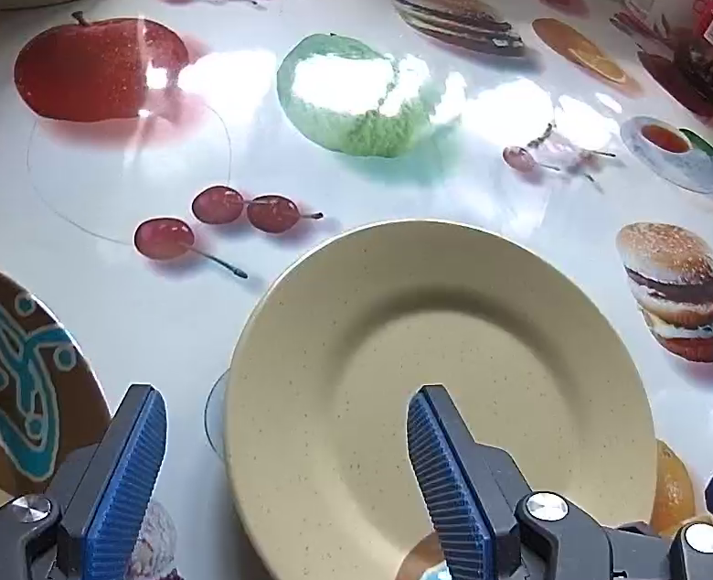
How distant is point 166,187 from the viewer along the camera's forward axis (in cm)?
19.8

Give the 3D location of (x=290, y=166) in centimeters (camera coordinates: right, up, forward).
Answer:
(-2.6, 4.9, 22.0)

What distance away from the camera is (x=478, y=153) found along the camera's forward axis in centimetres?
26.0

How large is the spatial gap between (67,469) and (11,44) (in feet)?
0.753

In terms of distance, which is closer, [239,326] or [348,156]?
[239,326]

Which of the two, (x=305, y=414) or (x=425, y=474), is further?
(x=305, y=414)

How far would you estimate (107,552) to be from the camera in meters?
0.076

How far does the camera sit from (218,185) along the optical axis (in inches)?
8.07

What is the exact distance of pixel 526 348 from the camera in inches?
7.69

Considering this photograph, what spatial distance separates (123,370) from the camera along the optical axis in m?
0.159

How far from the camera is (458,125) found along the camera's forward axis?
0.267 m

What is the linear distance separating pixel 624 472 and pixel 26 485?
186mm

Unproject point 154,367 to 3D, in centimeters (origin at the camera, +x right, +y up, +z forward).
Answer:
(-6.1, -2.4, 16.2)

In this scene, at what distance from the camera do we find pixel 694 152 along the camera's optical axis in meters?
0.341

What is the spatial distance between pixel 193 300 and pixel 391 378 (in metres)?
0.069

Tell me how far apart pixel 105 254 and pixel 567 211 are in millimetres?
205

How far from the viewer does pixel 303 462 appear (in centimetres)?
14.8

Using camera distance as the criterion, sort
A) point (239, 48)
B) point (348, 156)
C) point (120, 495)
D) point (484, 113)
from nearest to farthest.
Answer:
1. point (120, 495)
2. point (348, 156)
3. point (239, 48)
4. point (484, 113)

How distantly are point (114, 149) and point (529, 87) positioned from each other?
237 millimetres

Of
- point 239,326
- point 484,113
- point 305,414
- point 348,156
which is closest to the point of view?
point 305,414

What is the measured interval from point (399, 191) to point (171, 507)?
15.0cm

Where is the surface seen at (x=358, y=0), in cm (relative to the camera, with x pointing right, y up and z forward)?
(0.5, 17.5, 31.0)
